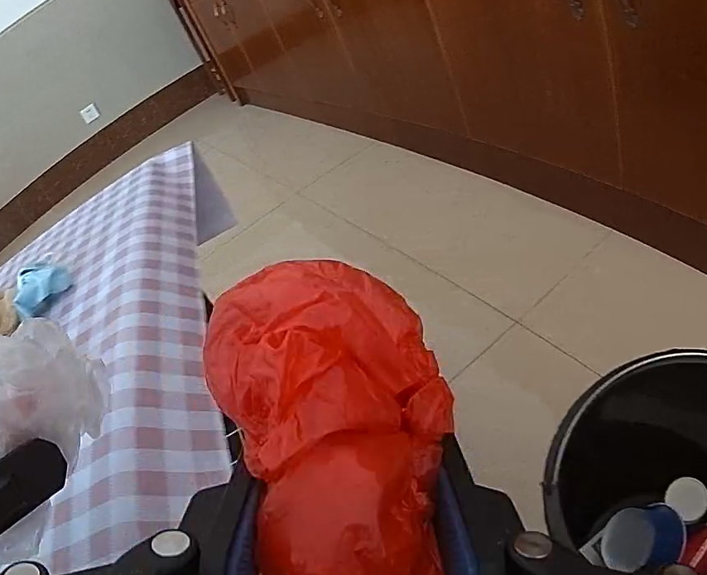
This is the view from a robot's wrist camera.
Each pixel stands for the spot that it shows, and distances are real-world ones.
[request] What's the as-the-crow-flies distance from point x=184, y=259 to point x=111, y=444? Tell me briefly.
[reply] Just about 7.9 in.
[request] Which is closer to where the photo was taken from, the red bag at x=342, y=456 or point x=325, y=83? Tell me briefly.
[reply] The red bag at x=342, y=456 is in front.
[request] Which has the lower depth value, the bin at x=685, y=490 or point x=111, y=444? Tell me briefly.
[reply] Point x=111, y=444 sits closer.
[request] Please report the distance between the lens and point x=465, y=223. Tell me briefly.
[reply] It's roughly 39.9 in from the lens.
[request] How far are the bin at x=685, y=490 and the red bag at x=342, y=456 from each other? Tell me briefly.
[reply] 20.3 in or so.
[request] How far is point x=152, y=432 from me, looking through this camera? Tell me briefly.
[reply] It's about 9.5 in away.
[request] please estimate depth for point x=184, y=259
Tell me briefly.
[reply] Looks like 15.8 in.
